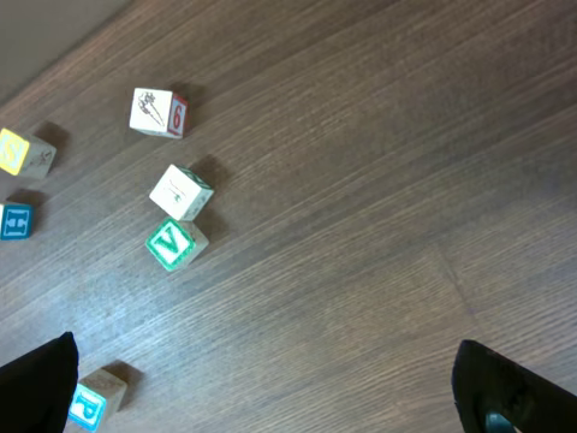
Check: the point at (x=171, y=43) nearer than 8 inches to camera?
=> no
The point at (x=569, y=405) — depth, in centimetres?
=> Estimated at 6.6 centimetres.
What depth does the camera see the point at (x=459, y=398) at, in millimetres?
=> Maybe 94 millimetres.
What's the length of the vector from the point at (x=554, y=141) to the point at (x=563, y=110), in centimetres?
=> approx 2.1 centimetres
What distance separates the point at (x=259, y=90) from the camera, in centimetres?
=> Its depth is about 29.7 centimetres.
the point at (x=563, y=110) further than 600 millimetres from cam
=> no
